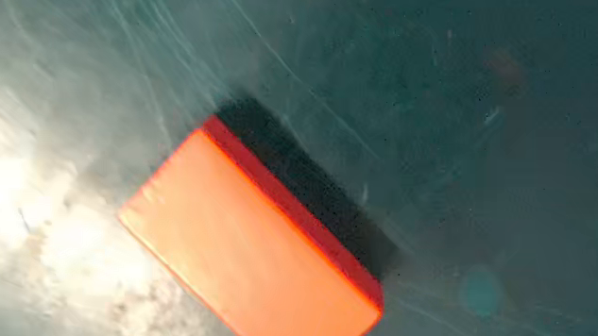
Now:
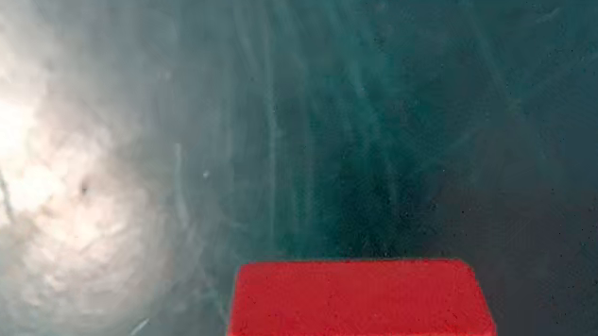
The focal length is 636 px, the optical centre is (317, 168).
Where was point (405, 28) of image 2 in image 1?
[229, 59]
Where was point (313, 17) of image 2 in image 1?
[173, 66]
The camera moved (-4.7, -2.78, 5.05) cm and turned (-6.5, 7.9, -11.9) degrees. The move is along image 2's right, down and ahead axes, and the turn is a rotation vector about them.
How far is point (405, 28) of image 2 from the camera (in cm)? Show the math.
Match in image 1: (229, 59)
Lens distortion: small, but non-square pixels can throw off triangulation
Estimated depth ≈ 9.4 cm
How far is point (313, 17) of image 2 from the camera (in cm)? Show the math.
Match in image 1: (173, 66)
Lens distortion: small, but non-square pixels can throw off triangulation
Estimated depth ≈ 9.3 cm
